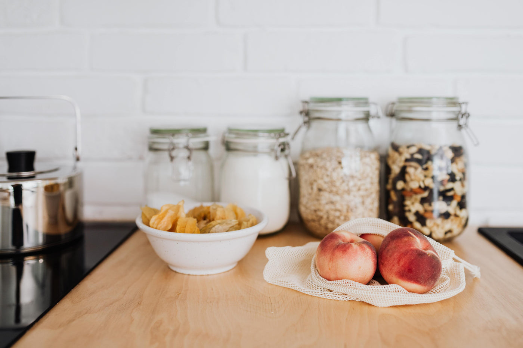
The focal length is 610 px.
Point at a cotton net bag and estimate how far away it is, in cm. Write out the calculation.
Location: (371, 292)
Edges: (266, 267), (478, 277)
Span in pixels = √((478 − 266)² + (277 − 267)²) = 212 px
True span ≈ 26.0 cm
Distance = focal length × true span ÷ span in pixels = 610 × 26.0 ÷ 212 = 74.8 cm
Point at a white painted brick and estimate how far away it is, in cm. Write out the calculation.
Location: (220, 96)
Edges: (145, 96), (294, 96)
Span in pixels = 294 − 145 = 149 px
True span ≈ 24.4 cm
Distance = focal length × true span ÷ span in pixels = 610 × 24.4 ÷ 149 = 99.9 cm
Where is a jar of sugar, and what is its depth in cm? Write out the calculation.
Location: (258, 172)
Edges: (245, 128), (274, 231)
Span in pixels = √((274 − 245)² + (231 − 128)²) = 107 px
True span ≈ 16.0 cm
Distance = focal length × true span ÷ span in pixels = 610 × 16.0 ÷ 107 = 91.2 cm
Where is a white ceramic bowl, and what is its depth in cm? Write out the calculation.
Location: (204, 246)
Edges: (152, 248), (255, 240)
Span in pixels = √((255 − 152)² + (248 − 240)²) = 103 px
True span ≈ 12.7 cm
Distance = focal length × true span ÷ span in pixels = 610 × 12.7 ÷ 103 = 75.2 cm
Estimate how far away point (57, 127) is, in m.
1.02
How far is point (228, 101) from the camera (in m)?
1.00
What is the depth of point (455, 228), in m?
0.89
